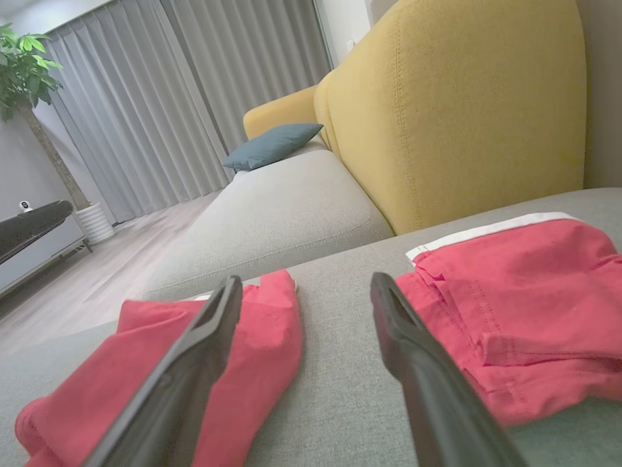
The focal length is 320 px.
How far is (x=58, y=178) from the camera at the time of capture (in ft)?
10.511

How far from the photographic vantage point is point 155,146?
12.125 feet

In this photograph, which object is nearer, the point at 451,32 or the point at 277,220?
the point at 451,32

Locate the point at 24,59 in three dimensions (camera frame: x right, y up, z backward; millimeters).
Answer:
(-2516, 1539, -2744)

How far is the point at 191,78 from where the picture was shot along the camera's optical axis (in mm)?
3469

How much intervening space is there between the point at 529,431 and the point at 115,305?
1763 millimetres

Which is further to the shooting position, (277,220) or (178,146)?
(178,146)

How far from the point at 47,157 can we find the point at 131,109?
3.253 feet

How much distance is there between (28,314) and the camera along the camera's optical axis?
6.024ft

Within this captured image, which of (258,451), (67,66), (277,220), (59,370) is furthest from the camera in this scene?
(67,66)

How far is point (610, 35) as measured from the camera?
1.458ft

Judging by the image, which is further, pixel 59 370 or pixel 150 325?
pixel 59 370

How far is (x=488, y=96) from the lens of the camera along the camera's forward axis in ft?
1.562

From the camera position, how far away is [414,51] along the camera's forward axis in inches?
18.48

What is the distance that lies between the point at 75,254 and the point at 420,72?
3.617 m

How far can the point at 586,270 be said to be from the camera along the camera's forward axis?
228 millimetres

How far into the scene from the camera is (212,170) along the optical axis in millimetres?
3809

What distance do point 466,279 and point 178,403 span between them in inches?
7.87

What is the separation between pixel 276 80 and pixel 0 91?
8.212 feet

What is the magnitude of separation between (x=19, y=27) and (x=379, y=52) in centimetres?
428.8

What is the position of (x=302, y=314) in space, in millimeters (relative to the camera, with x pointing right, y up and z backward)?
(-9, -81, -314)

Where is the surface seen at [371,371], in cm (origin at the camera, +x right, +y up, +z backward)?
(4.4, -10.0, -22.5)

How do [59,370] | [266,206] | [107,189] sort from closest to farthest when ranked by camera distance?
[59,370] → [266,206] → [107,189]
